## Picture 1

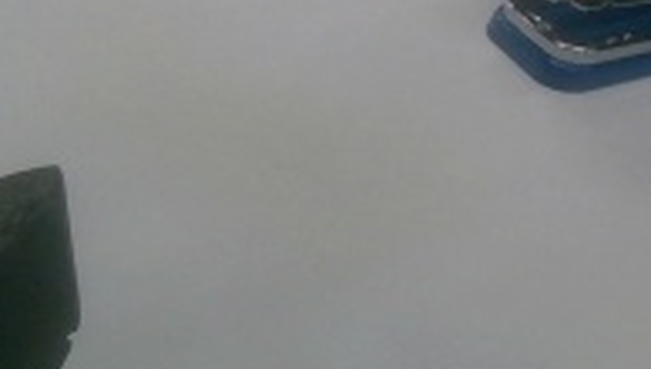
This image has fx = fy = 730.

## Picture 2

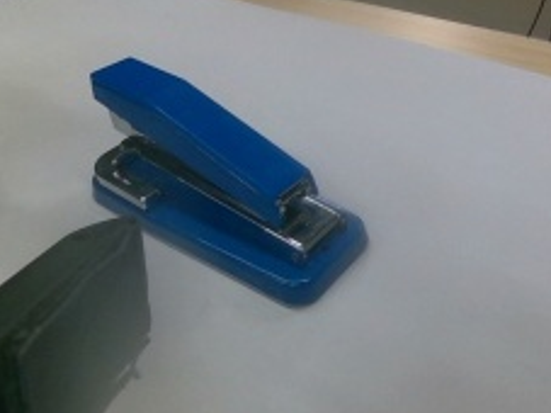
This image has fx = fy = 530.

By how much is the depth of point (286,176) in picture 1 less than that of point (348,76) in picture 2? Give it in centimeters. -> 10.5
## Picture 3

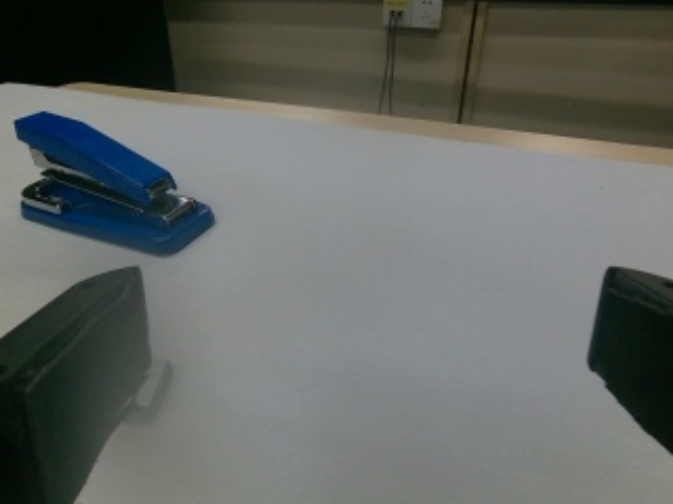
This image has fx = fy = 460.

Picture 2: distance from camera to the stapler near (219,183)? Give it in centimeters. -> 21.2
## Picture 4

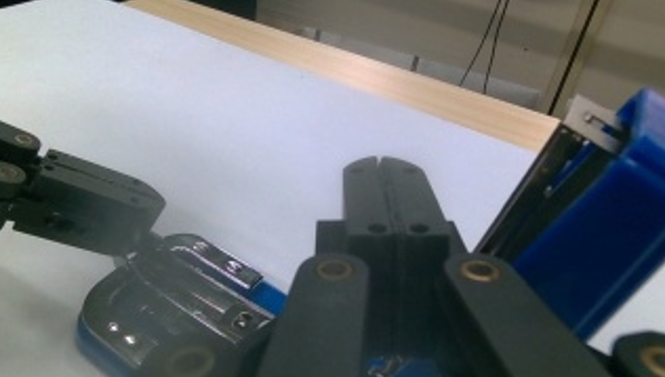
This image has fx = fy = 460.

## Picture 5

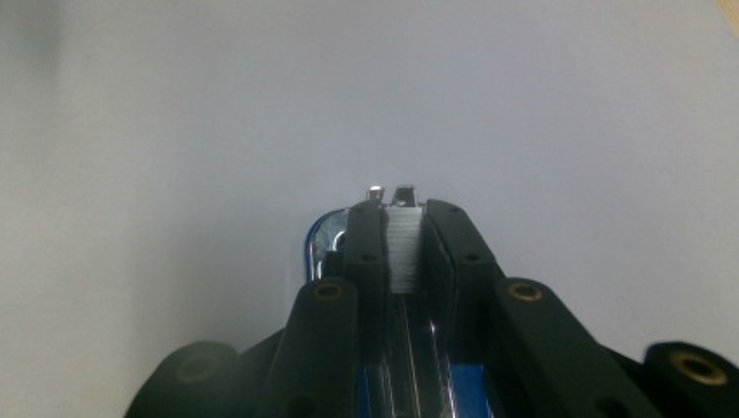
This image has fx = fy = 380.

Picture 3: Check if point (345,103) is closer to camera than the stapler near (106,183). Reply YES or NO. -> NO
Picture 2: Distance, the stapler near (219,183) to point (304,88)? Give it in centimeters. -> 14.2
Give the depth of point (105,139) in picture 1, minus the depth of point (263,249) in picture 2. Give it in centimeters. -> 3.3
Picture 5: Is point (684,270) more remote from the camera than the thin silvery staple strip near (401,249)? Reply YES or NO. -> YES
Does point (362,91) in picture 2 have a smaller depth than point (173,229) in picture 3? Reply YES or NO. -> NO
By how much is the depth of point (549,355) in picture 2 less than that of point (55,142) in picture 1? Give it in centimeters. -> 7.1
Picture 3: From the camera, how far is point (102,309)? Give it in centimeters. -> 7.2
